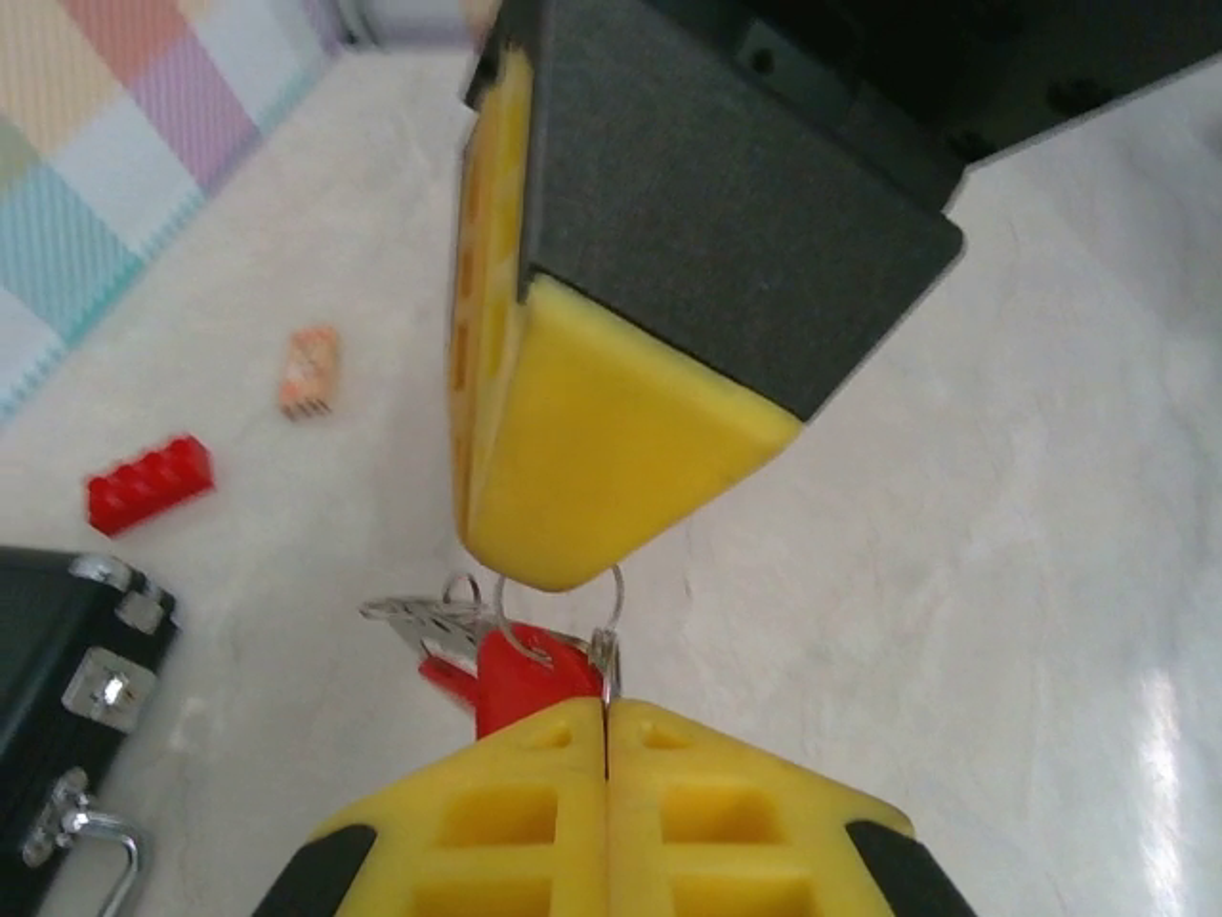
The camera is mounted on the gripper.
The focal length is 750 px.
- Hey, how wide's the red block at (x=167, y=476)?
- 3 centimetres.
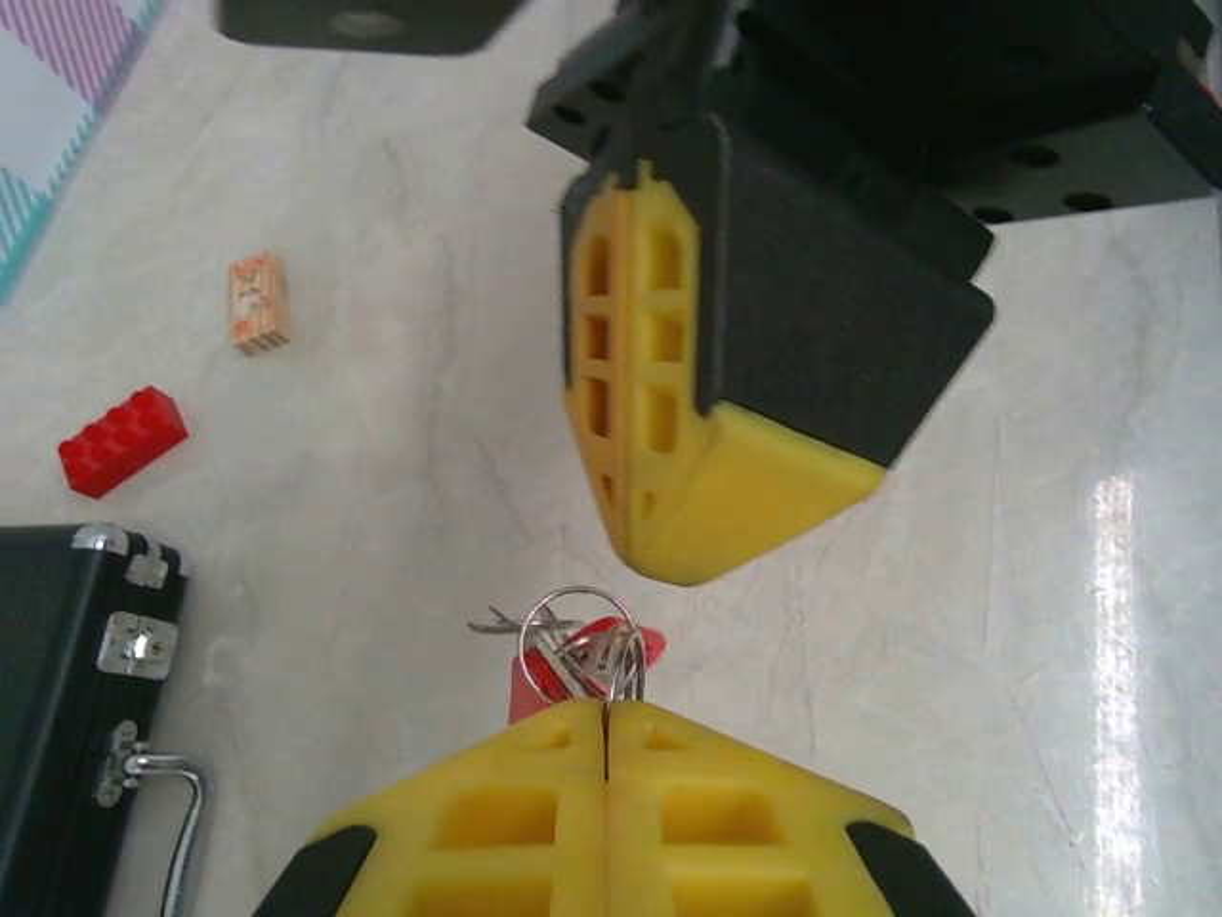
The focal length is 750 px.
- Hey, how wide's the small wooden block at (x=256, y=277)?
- 3 centimetres.
